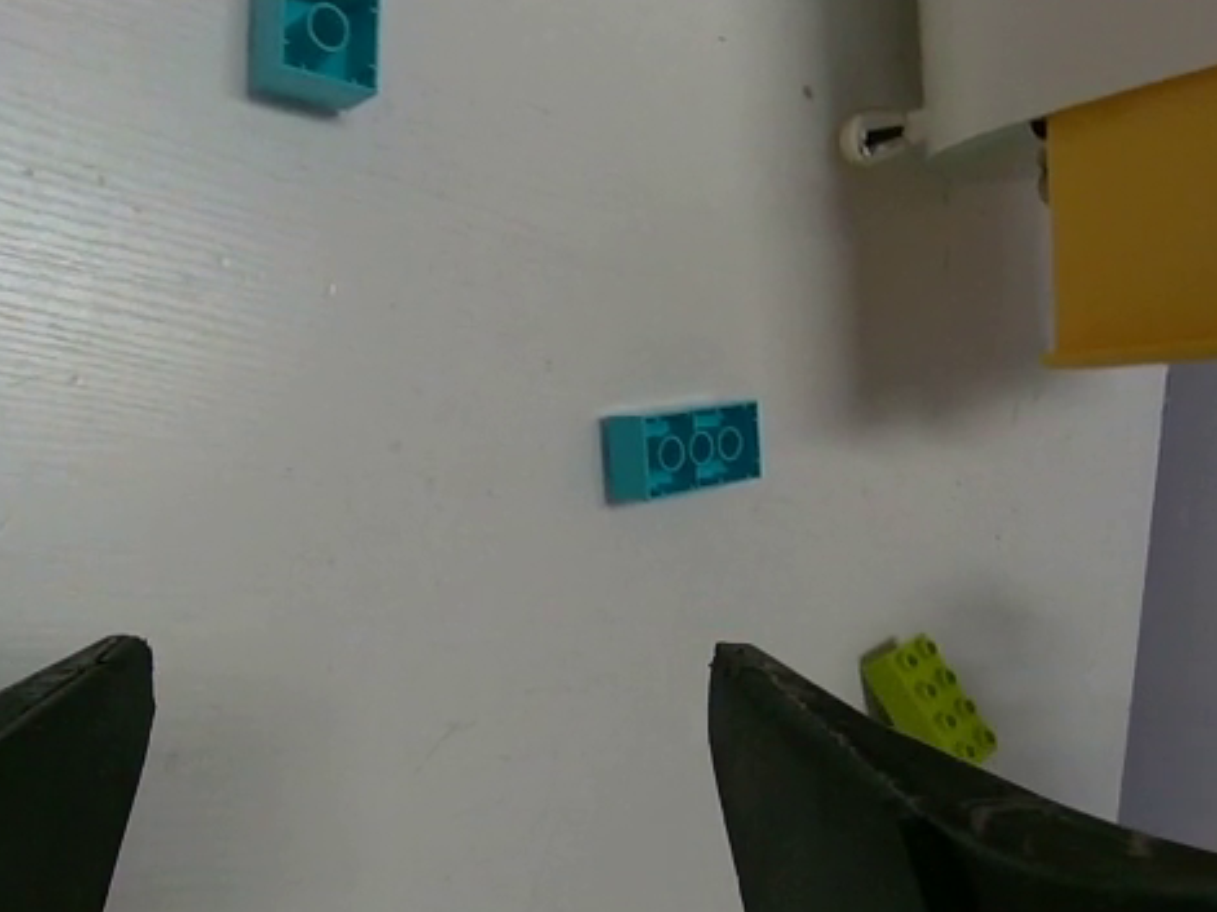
Question: which is deeper the cyan square or the lime lego near x=926, y=698
Answer: The lime lego

Question: Estimate the real-world distance between the lime lego near x=926, y=698 and the cyan long lego near x=680, y=450. Give it in mm.
Answer: 195 millimeters

Question: The cyan long lego near x=680, y=450 — how wide is it in reality, in mm?
Answer: 31 millimeters

Question: Checking: how far is the yellow drawer from my camera right now, in mm?
Answer: 326 millimeters

Question: Depth estimate for the cyan long lego near x=680, y=450, please. Give it in mm.
Answer: 381 millimeters

